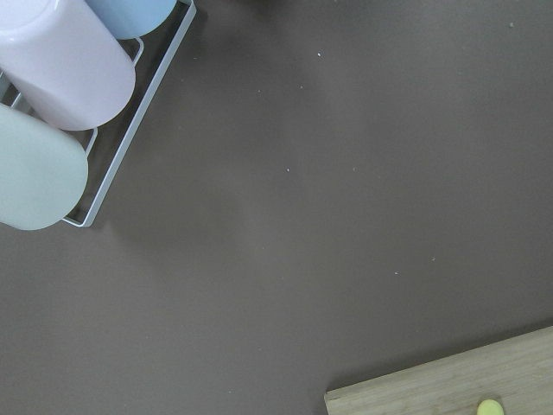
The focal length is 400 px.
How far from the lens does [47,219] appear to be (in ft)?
0.887

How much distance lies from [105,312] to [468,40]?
41.7 centimetres

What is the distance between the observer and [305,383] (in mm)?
357

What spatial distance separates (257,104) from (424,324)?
251mm

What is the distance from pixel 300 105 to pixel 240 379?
0.830ft

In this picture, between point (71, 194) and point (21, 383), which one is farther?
point (21, 383)

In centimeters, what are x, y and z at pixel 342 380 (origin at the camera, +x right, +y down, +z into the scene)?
(5.8, 15.2, 35.7)

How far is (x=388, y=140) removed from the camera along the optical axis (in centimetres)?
36.9

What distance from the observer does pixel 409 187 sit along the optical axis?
36.6cm

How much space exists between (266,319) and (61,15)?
272 mm

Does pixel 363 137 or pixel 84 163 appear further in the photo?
pixel 363 137

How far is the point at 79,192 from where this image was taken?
27.8cm

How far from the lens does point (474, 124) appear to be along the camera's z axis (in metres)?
0.369

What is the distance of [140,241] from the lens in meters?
0.366

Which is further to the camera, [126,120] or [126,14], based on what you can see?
[126,120]

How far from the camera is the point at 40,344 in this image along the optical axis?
0.362 metres

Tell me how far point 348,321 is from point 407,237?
92 mm

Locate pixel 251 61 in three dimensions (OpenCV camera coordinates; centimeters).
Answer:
(-2.3, -13.8, 37.4)

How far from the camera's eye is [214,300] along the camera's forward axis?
36.3 centimetres

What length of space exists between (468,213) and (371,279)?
10.7cm

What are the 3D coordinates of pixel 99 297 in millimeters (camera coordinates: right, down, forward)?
(-160, 80, 364)
